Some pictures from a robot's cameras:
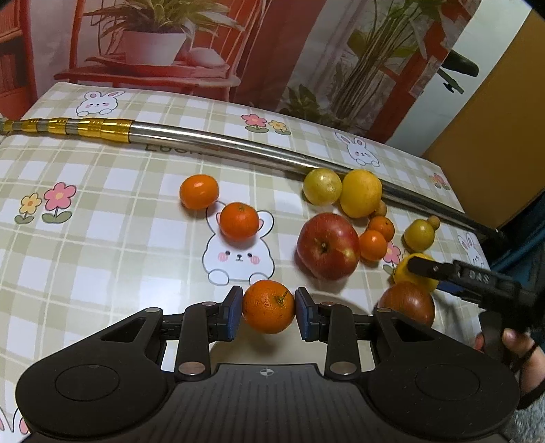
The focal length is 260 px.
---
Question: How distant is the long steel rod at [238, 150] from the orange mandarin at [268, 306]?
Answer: I get 20.9 cm.

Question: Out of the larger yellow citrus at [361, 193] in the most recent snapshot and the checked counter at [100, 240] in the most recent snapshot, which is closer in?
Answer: That would be the checked counter.

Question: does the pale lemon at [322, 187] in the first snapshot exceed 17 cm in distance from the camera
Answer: yep

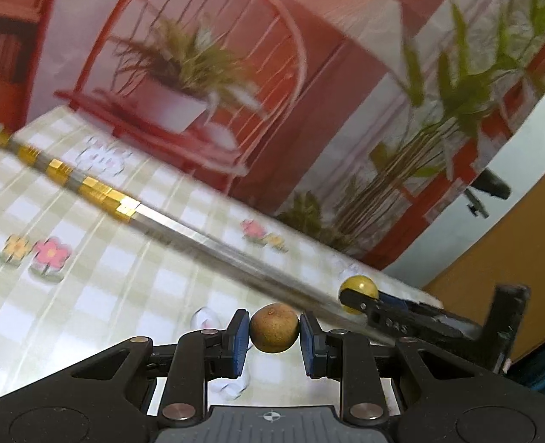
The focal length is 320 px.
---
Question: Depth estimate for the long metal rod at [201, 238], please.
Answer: 37.3 cm from the camera.

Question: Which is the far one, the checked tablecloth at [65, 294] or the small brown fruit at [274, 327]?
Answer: The checked tablecloth is deeper.

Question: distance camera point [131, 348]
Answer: Looks like 8.3 cm.

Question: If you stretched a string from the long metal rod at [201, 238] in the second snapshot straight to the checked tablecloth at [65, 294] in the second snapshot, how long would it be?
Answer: About 17.3 cm, straight-line.

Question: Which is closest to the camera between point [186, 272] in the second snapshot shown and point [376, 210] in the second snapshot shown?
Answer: Pretty sure it's point [186, 272] in the second snapshot shown.

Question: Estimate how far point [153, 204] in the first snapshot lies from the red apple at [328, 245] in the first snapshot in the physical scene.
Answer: It's about 17.2 cm.

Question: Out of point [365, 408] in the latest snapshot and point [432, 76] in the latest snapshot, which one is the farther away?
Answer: My answer is point [432, 76] in the latest snapshot.

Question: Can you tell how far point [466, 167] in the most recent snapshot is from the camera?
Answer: Its depth is about 67.1 cm.

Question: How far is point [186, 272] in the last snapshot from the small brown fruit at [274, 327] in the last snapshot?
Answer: That's roughly 25.0 cm.

